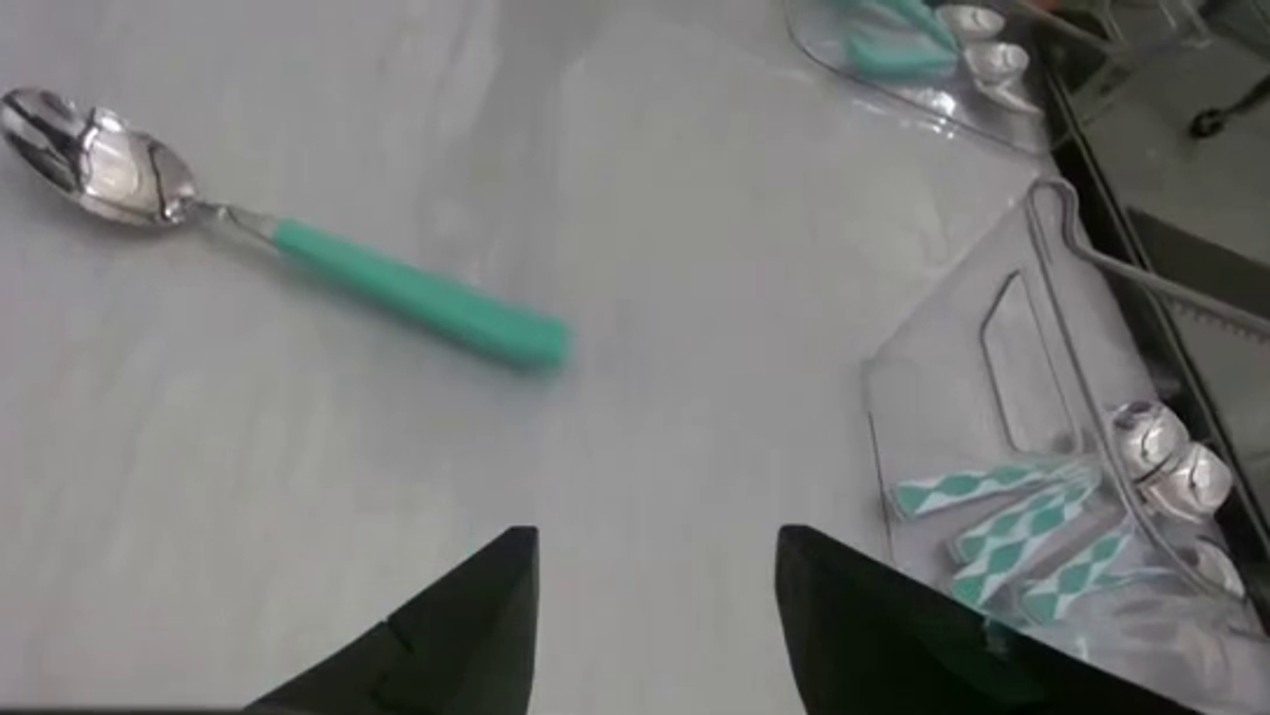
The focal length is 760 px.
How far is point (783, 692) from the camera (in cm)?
26.2
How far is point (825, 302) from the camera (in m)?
0.373
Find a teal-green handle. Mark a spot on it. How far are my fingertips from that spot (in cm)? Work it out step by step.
Where the fingertips would meet: at (655, 552), depth ≈ 10.9 cm
Teal-green handle: at (510, 330), depth ≈ 27.4 cm
Forward = object depth - fingertip depth = 27.4 - 10.9 = 16.5 cm
Right of the fingertips ≈ -3.7 cm
Down from the fingertips ≈ -5.2 cm
Total distance = sqrt(forward^2 + right^2 + down^2) = sqrt(16.5^2 + (-3.7)^2 + (-5.2)^2) = 17.7 cm
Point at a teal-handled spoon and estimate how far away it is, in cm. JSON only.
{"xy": [115, 171], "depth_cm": 24.3}
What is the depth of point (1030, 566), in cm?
31.7
